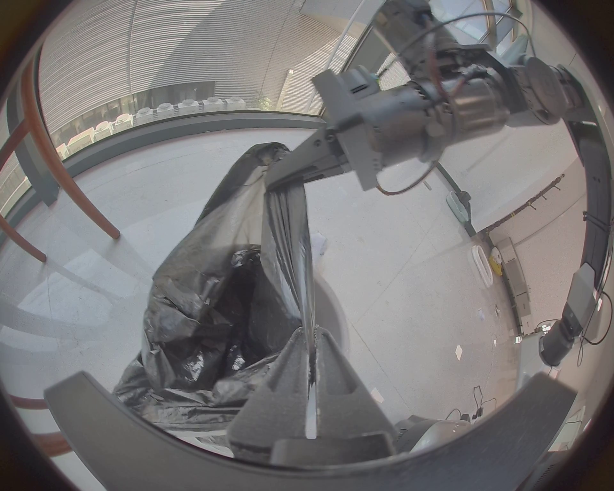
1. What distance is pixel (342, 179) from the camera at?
80.8 cm
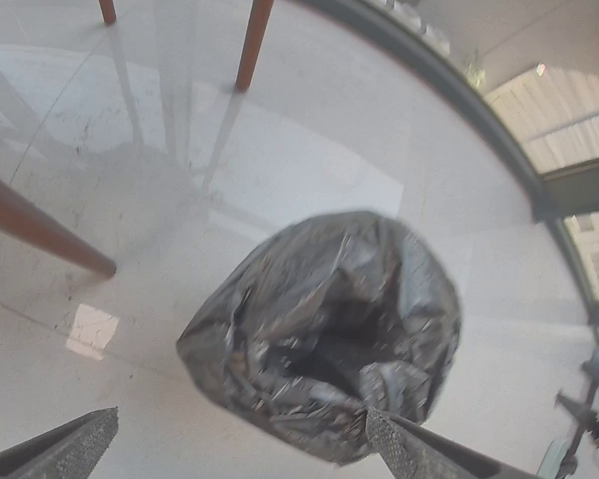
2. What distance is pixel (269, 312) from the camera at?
18.4 cm
